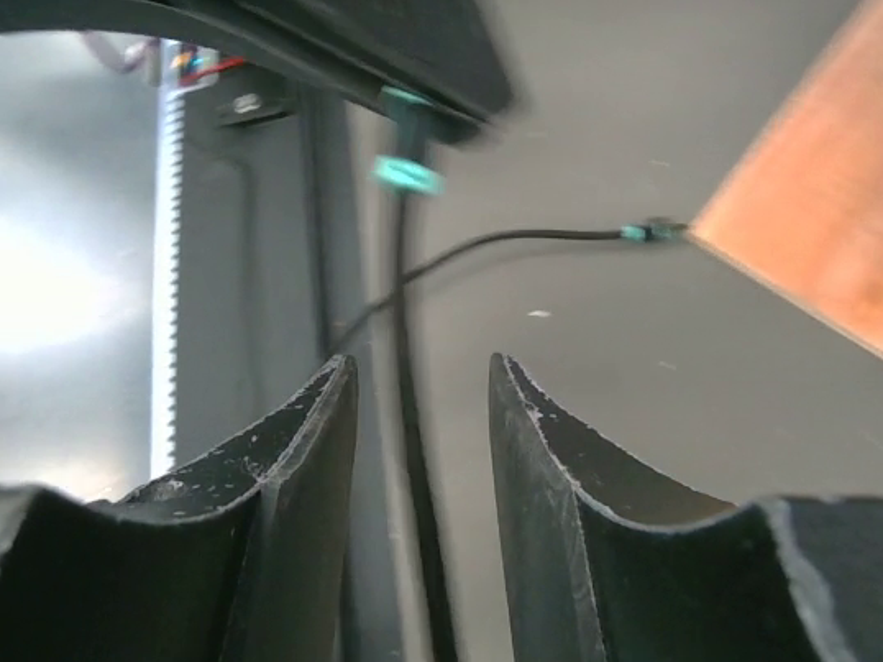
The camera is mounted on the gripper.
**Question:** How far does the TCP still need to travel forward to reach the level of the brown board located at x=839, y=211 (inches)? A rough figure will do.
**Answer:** 9 inches.

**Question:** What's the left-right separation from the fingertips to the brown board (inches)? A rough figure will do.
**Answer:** 11 inches right.

